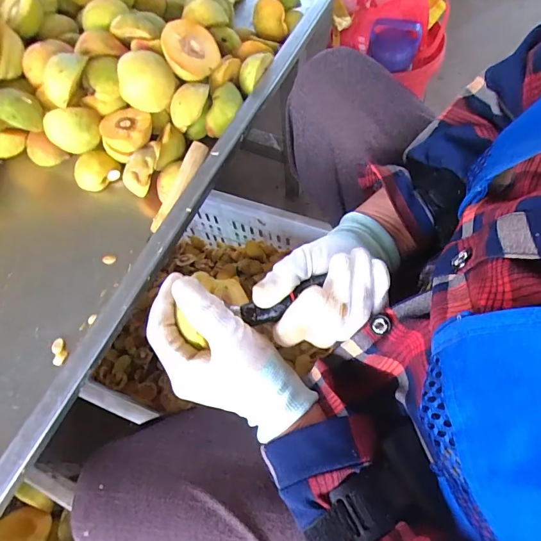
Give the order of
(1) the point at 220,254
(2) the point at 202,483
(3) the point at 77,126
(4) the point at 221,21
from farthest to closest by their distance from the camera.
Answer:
1. (1) the point at 220,254
2. (4) the point at 221,21
3. (3) the point at 77,126
4. (2) the point at 202,483

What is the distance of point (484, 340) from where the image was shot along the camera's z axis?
182 millimetres

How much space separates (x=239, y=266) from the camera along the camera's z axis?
0.637m

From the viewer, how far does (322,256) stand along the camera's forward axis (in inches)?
12.08

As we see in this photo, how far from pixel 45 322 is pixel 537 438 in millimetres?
444

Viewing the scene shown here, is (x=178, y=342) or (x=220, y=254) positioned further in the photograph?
(x=220, y=254)

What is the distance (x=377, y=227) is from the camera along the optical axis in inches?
13.27

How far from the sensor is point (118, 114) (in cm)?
47.2

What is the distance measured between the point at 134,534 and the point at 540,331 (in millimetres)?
325

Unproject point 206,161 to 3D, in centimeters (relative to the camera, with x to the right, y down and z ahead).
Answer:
(-7.4, -12.5, 44.4)

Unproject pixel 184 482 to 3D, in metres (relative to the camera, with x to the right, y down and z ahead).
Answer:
(-0.072, 0.178, 0.325)

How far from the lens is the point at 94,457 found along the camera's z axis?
35.2 centimetres

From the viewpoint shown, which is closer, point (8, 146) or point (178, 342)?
point (178, 342)

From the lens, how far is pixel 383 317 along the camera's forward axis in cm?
28.4

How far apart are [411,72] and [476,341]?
2.467 feet

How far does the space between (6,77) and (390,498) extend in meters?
0.588

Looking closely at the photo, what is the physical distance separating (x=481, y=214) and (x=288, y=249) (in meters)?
0.455

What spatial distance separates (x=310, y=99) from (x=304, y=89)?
0.014 metres

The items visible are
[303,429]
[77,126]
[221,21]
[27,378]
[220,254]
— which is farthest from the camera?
[220,254]

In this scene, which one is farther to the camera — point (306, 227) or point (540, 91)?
point (306, 227)

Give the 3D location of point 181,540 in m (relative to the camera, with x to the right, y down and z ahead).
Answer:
(-0.071, 0.213, 0.306)

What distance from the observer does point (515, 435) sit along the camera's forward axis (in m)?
0.161

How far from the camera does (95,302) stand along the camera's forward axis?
1.407 feet
